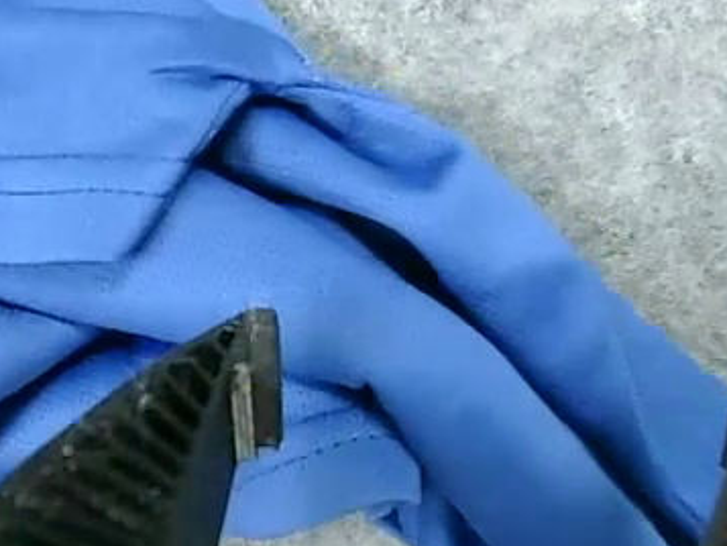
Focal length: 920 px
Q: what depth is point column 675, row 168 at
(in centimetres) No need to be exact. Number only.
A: 21
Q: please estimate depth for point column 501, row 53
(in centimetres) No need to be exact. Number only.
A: 20
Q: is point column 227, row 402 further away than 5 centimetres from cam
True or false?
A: true
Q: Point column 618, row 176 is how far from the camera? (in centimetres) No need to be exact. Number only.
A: 21
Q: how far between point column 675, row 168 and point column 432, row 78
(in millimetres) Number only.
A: 57
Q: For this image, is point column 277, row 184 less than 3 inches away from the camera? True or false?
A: false
